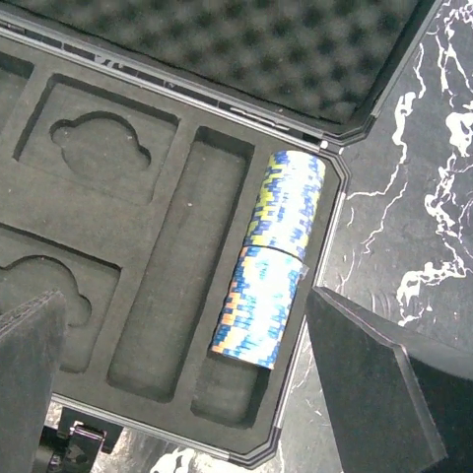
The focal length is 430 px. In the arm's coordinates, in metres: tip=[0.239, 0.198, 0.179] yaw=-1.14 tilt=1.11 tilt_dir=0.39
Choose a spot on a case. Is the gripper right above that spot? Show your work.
Case: at (28, 153)
Where the gripper would land: (170, 316)
Offset right in the picture: about -0.093 m
Offset up in the picture: about 0.103 m
Picture right, in the arm's axes = (cos(yaw), sin(yaw)) = (cos(-1.14), sin(-1.14)) = (0.418, -0.909)
Picture up, in the arm's axes = (-sin(yaw), cos(yaw)) = (0.909, 0.418)
Move = offset right * picture right + offset up * picture up = -0.093 * (0.418, -0.909) + 0.103 * (0.909, 0.418) = (0.055, 0.128) m
Target = tip + move = (0.239, 0.198) + (0.055, 0.128) = (0.294, 0.326) m
Distance to move = sqrt(0.055^2 + 0.128^2) = 0.139 m
Lined up (within 0.02 m)? 0.139 >= 0.02, so no
